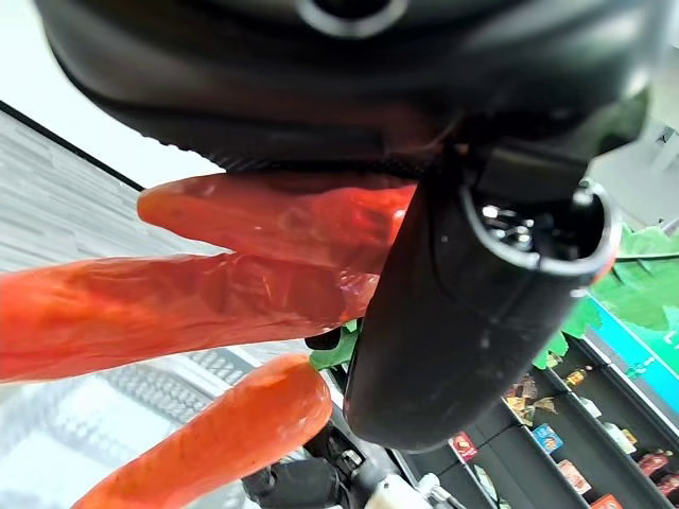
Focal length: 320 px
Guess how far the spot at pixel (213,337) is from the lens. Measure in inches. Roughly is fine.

4

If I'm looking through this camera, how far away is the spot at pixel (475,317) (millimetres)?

61

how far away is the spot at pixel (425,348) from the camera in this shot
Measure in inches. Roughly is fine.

3

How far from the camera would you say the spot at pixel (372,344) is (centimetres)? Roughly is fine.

8

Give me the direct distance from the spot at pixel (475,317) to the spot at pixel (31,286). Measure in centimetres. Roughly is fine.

11

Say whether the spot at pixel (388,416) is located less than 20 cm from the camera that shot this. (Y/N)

Y.

